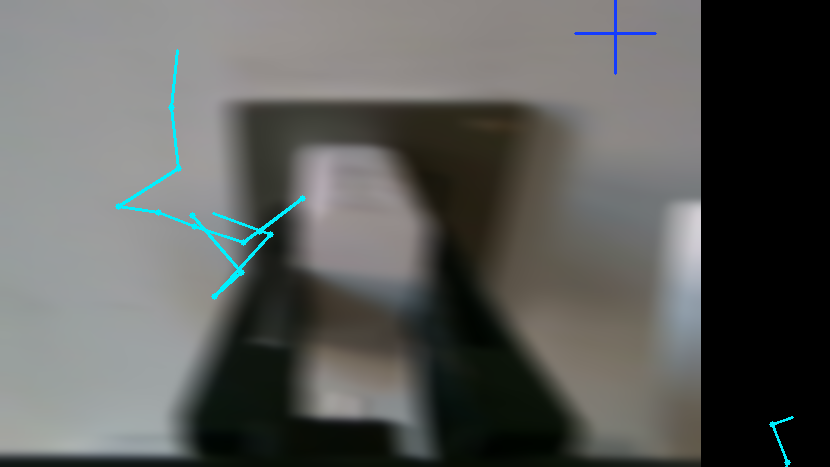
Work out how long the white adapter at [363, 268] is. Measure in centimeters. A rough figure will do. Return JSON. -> {"value_cm": 7}
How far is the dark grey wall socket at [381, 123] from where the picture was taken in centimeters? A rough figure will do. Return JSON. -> {"value_cm": 13}
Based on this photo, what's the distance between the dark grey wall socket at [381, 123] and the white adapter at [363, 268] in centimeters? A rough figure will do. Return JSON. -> {"value_cm": 5}
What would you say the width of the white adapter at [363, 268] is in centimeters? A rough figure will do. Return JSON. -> {"value_cm": 3}
